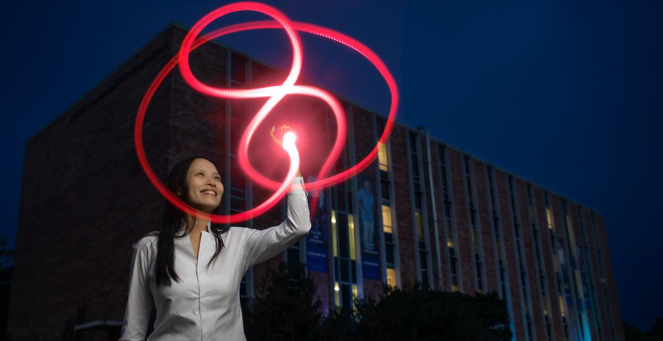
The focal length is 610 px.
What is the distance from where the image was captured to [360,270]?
3294 centimetres

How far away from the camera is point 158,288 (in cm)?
305

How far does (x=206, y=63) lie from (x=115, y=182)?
6953mm

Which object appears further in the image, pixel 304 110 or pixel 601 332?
pixel 601 332

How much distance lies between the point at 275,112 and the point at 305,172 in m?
3.32

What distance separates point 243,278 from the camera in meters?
26.0

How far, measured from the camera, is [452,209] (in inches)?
1714

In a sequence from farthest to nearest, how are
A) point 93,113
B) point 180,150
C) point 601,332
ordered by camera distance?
point 601,332 > point 93,113 > point 180,150

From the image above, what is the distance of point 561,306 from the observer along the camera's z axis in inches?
2096

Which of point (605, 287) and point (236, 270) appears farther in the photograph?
point (605, 287)

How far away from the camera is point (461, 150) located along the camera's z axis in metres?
47.2

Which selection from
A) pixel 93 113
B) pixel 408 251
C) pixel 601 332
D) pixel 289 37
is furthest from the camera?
pixel 601 332

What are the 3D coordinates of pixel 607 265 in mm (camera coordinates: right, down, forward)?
(29900, 10266, 66000)

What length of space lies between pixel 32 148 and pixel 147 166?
29.8m

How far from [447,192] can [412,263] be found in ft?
27.9

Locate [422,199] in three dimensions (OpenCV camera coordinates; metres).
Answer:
(6.15, 1.91, 40.97)

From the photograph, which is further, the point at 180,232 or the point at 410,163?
the point at 410,163

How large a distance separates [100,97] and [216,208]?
3003 centimetres

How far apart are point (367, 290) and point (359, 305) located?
7761 mm

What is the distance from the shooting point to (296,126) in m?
31.8

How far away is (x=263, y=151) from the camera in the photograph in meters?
28.5

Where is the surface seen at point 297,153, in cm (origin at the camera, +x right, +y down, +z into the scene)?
(-20, -10, 362)

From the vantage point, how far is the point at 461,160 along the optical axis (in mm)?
47188
